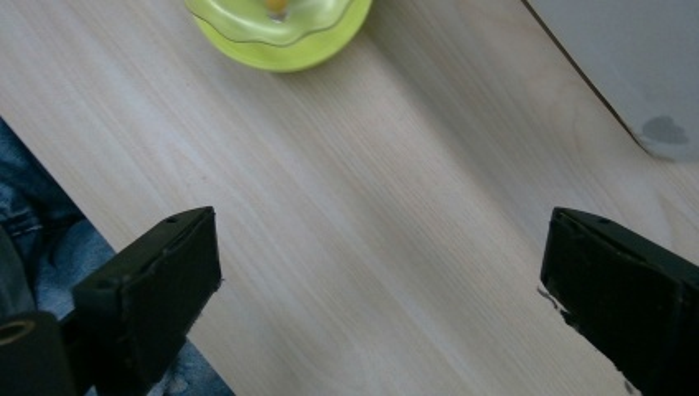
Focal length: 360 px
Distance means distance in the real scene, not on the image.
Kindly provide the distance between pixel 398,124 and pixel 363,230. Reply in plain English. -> About 0.063 meters apart.
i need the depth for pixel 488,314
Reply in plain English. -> About 0.203 meters.
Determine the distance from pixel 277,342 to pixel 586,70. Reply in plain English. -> Somewhere around 0.226 meters.
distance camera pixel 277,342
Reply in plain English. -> Close to 0.207 meters.
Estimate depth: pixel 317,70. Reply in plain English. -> About 0.202 meters.
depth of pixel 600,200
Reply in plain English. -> It's 0.199 meters away.
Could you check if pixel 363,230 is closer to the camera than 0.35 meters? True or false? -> true
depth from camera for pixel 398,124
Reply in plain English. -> 0.201 meters from the camera.
